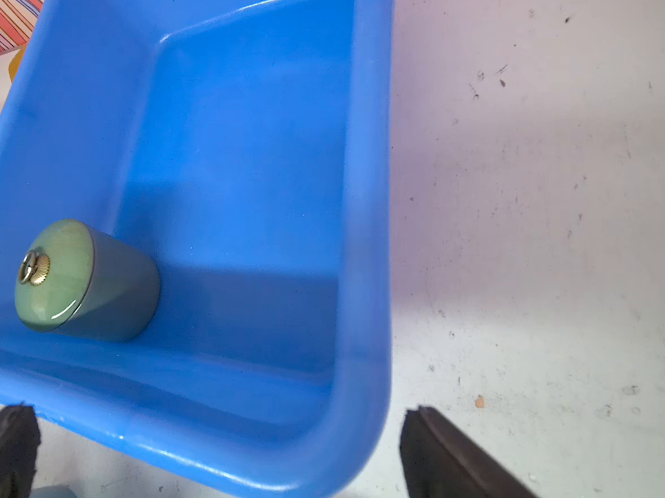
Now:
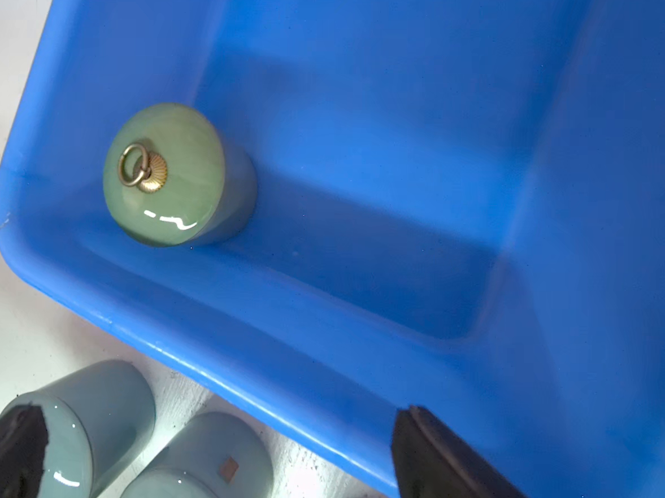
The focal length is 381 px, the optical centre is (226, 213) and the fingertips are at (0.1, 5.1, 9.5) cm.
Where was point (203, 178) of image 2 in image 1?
[76, 264]
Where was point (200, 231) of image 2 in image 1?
[80, 309]
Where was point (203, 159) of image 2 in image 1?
[76, 250]
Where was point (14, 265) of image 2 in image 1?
out of view
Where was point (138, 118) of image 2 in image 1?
[39, 236]
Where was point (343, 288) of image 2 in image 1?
[237, 349]
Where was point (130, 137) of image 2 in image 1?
[30, 250]
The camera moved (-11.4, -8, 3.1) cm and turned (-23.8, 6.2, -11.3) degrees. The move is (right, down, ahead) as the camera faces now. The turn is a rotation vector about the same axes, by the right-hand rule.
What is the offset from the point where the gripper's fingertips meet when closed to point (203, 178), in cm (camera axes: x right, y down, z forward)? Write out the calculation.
Same point in image 1: (76, 264)
Lens distortion: small
Without the rotation = (76, 264) rotated by (23.8, -6.2, 11.3) degrees = (25, 63)
Shift in x = 25 - 203 = -178 px
Pixels from centre = 25 - 226 = -201 px
Depth = (focal length * move right - pixels from centre * move ahead) / shift = (381 * (-11.4) - (-201) * 3.1) / (-178) = (-4343.4 - (-623.1)) / (-178) = -3720.3 / (-178) = 20.9 cm
Right of the camera = (x - centre x) * depth / focal length = (203 - 226) * 20.9 / 381 = -1.3 cm
Down from the camera = (y - centre y) * depth / focal length = (178 - 213) * 20.9 / 381 = -1.9 cm
Offset = (right, down, depth) - fingertips = (-1.3, -1.9, 20.9) - (0.1, 5.1, 9.5) = (-1.4, -7.0, 11.4) cm
Would closing now pinch that exact spot? no
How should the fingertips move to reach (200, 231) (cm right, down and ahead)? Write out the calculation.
Same point in image 1: (80, 309)
Lens distortion: small
Without the rotation = (80, 309) rotated by (23.8, -6.2, 11.3) degrees = (30, 113)
Shift in x = 30 - 200 = -170 px
Pixels from centre = 30 - 226 = -196 px
Depth = (focal length * move right - pixels from centre * move ahead) / shift = (381 * (-11.4) - (-196) * 3.1) / (-170) = (-4343.4 - (-607.6)) / (-170) = -3735.8 / (-170) = 22.0 cm
Right of the camera = (x - centre x) * depth / focal length = (200 - 226) * 22.0 / 381 = -1.5 cm
Down from the camera = (y - centre y) * depth / focal length = (231 - 213) * 22.0 / 381 = 1.0 cm
Offset = (right, down, depth) - fingertips = (-1.5, 1.0, 22.0) - (0.1, 5.1, 9.5) = (-1.6, -4.1, 12.5) cm
Would closing now pinch that exact spot? no
